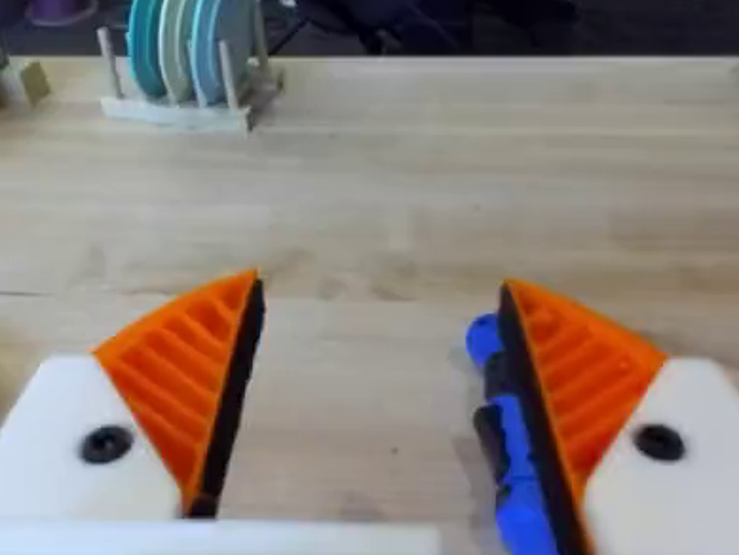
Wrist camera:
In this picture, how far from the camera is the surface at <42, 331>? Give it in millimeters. 395 millimeters
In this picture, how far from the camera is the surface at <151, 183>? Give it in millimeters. 497 millimeters
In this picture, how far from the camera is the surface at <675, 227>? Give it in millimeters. 448 millimeters
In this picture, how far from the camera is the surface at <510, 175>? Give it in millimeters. 494 millimeters
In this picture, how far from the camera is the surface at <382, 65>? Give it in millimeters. 624 millimeters
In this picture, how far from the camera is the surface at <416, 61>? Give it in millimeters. 629 millimeters
